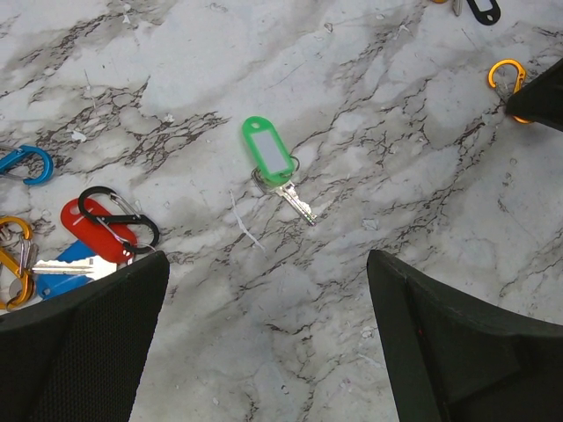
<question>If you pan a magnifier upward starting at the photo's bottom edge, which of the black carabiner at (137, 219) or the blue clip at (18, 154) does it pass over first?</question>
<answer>the black carabiner</answer>
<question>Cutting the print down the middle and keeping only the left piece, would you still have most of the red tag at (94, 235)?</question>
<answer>yes</answer>
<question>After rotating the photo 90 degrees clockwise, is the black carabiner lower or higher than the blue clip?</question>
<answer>lower</answer>
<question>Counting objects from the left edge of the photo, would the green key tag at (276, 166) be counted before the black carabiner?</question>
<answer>no</answer>
